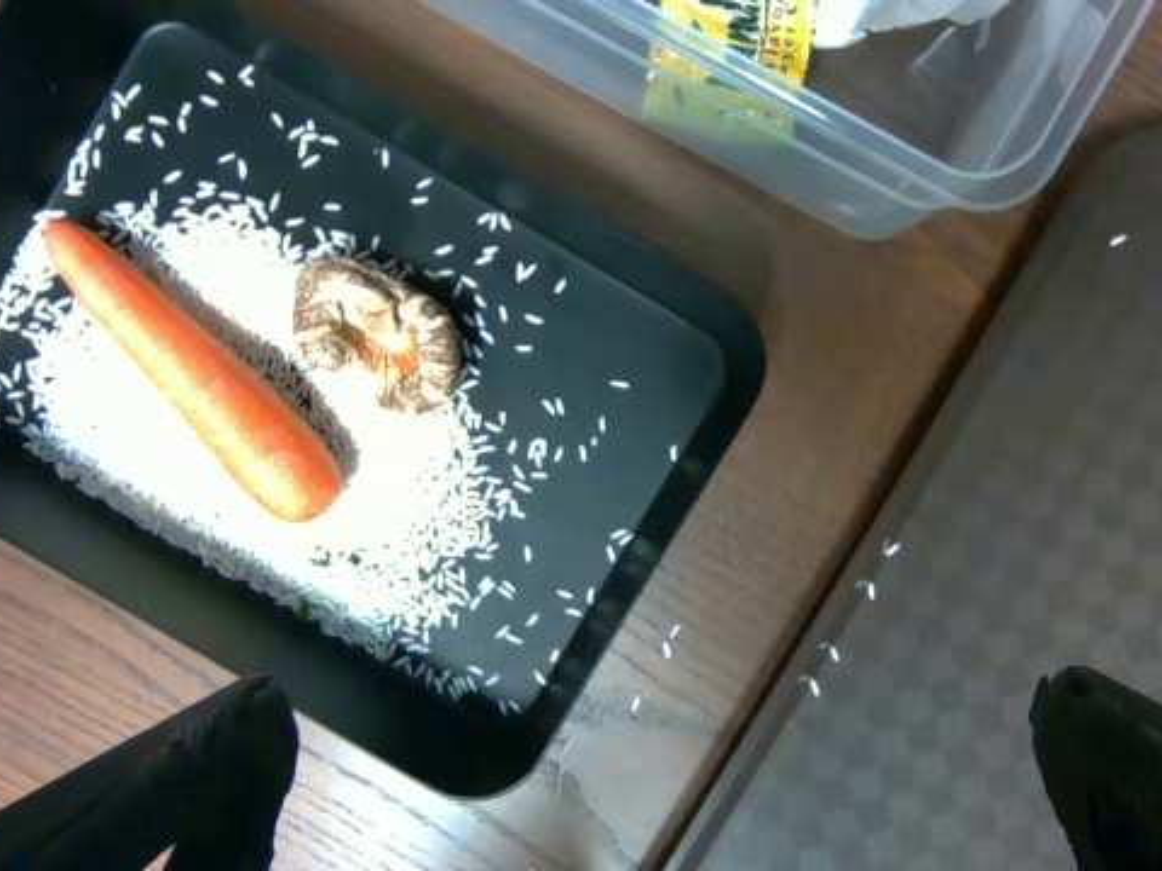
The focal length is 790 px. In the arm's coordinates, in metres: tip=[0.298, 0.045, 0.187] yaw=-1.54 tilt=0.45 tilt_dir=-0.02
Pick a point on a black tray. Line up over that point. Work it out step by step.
Black tray: at (686, 364)
Spot straight below the gripper: (650, 524)
Error right in the image ≈ 0.012 m
Error up in the image ≈ 0.060 m
Image right, in the arm's axes = (cos(yaw), sin(yaw)) = (cos(-1.54), sin(-1.54)) = (0.031, -1.000)
Image up, in the arm's axes = (-sin(yaw), cos(yaw)) = (1.000, 0.031)
Move = error right × image right + error up × image up = 0.012 × (0.031, -1.000) + 0.060 × (1.000, 0.031) = (0.060, -0.010) m
New position = tip + move = (0.298, 0.045) + (0.060, -0.010) = (0.358, 0.035) m
Length of the move = √(0.060² + (-0.010)²) = 0.061 m
Lined up already (within 0.02 m)? 0.061 ≥ 0.02, so no
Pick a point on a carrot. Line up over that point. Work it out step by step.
Carrot: at (192, 397)
Spot straight below the gripper: (650, 524)
Error right in the image ≈ -0.155 m
Error up in the image ≈ 0.045 m
Image right, in the arm's axes = (cos(yaw), sin(yaw)) = (cos(-1.54), sin(-1.54)) = (0.031, -1.000)
Image up, in the arm's axes = (-sin(yaw), cos(yaw)) = (1.000, 0.031)
Move = error right × image right + error up × image up = -0.155 × (0.031, -1.000) + 0.045 × (1.000, 0.031) = (0.040, 0.156) m
New position = tip + move = (0.298, 0.045) + (0.040, 0.156) = (0.338, 0.201) m
Length of the move = √(0.040² + 0.156²) = 0.161 m
Lined up already (within 0.02 m)? 0.161 ≥ 0.02, so no
